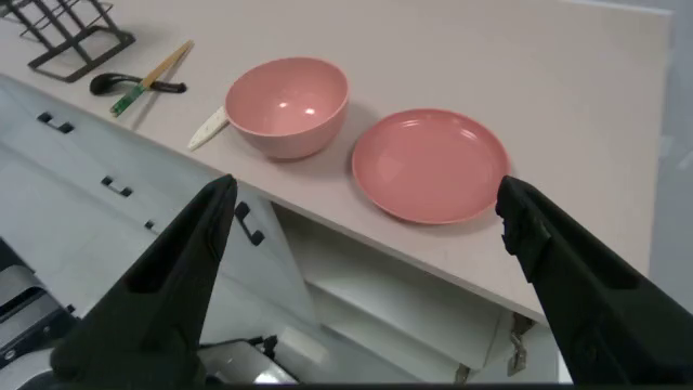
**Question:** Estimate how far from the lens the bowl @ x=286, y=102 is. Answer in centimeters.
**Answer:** 44.9 centimeters, roughly.

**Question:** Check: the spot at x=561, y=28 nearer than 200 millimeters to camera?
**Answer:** No.

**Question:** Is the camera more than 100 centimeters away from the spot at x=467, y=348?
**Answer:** No.

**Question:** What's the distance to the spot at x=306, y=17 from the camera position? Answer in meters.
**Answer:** Approximately 0.593 meters.

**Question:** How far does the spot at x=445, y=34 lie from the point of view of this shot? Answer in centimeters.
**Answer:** Around 52.4 centimeters.

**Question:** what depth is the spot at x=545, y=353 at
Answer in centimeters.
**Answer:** I'd say 33.5 centimeters.

